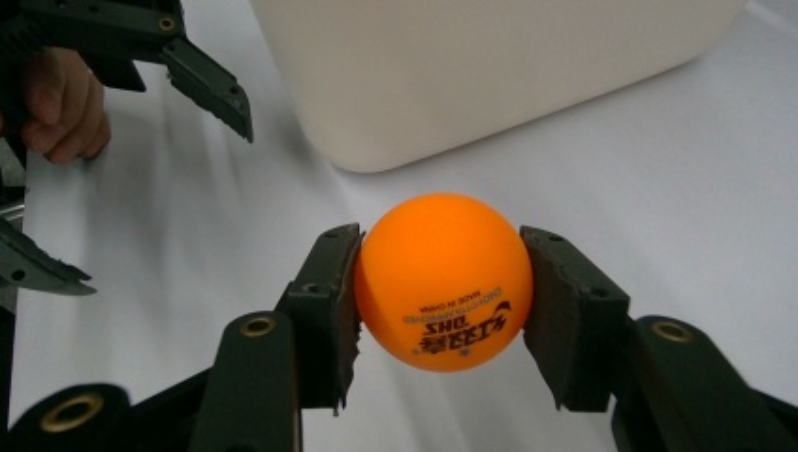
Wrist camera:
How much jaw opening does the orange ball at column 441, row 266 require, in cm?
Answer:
Roughly 3.3 centimetres.
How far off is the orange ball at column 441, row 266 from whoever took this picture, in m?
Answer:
About 0.067 metres.
